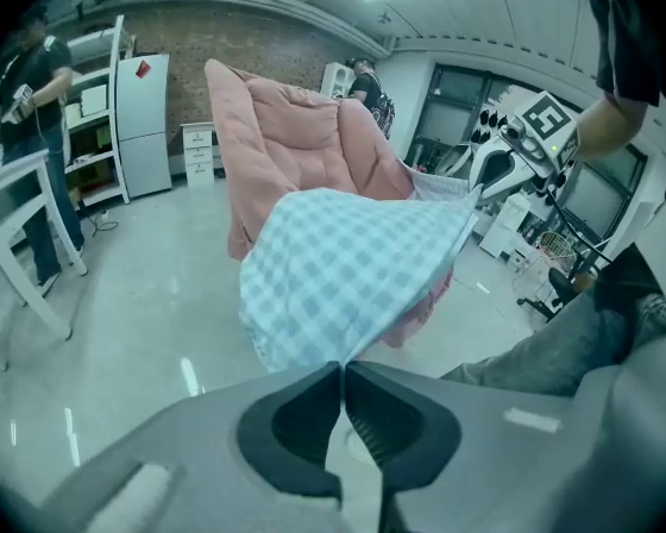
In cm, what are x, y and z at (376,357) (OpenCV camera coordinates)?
(18.4, 38.7, 70.2)

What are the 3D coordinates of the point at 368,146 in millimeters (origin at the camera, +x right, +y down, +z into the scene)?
(127, -446, 598)

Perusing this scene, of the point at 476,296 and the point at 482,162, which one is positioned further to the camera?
the point at 476,296

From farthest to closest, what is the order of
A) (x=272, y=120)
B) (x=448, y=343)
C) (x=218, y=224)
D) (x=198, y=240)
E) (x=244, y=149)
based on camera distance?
(x=218, y=224) > (x=198, y=240) > (x=448, y=343) > (x=272, y=120) > (x=244, y=149)

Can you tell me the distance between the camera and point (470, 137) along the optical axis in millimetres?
2101

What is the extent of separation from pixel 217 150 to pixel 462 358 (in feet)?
10.825

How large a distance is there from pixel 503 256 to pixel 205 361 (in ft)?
10.639

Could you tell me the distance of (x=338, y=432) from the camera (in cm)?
45.8

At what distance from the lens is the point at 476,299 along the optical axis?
44.90 inches

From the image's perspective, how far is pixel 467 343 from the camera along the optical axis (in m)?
0.817

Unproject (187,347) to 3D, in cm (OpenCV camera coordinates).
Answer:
(-57.9, 31.7, 56.5)

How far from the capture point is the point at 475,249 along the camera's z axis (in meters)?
1.938

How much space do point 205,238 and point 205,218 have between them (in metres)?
0.338

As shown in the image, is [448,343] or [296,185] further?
[448,343]

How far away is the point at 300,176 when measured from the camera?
0.520 m

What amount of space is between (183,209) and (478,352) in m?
2.463

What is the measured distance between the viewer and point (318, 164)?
0.567 meters

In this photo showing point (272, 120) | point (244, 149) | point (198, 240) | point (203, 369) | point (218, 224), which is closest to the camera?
point (244, 149)

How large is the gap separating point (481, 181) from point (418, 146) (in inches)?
141.43

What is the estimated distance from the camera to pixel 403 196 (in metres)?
0.554

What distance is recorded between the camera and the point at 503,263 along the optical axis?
1.872m

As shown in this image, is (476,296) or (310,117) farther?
(476,296)

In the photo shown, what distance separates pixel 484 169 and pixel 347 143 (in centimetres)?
53.0
